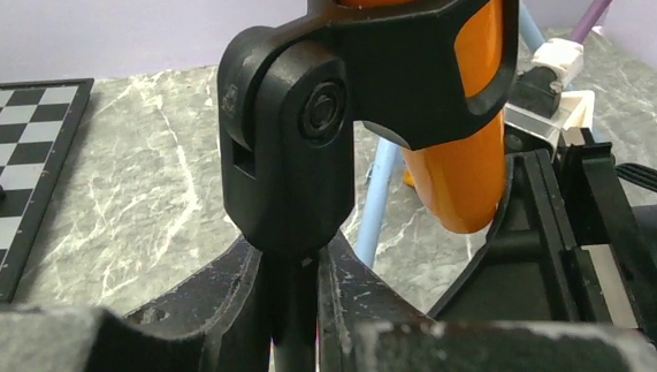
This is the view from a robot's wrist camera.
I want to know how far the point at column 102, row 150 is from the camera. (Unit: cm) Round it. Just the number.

52

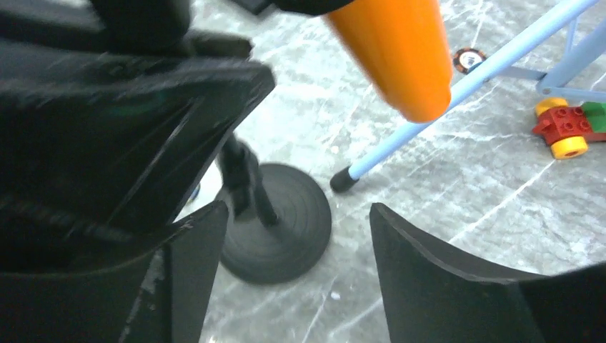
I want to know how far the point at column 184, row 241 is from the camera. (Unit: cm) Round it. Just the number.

10

